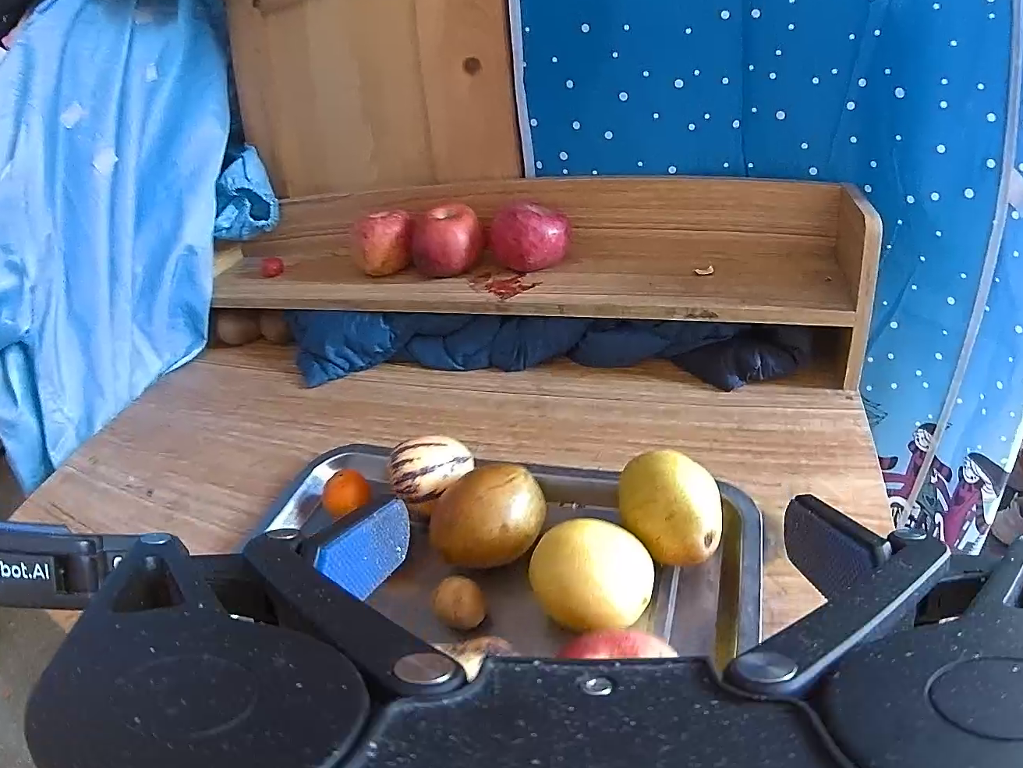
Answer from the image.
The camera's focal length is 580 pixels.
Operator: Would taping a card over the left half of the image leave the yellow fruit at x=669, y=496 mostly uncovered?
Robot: yes
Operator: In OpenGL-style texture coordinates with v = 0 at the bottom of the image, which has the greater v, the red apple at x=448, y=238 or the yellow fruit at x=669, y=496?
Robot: the red apple
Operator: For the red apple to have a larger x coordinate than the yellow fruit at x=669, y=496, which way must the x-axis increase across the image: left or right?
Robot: left
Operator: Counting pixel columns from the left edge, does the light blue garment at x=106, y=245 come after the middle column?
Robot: no
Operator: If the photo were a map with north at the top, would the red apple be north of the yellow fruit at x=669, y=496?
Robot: yes
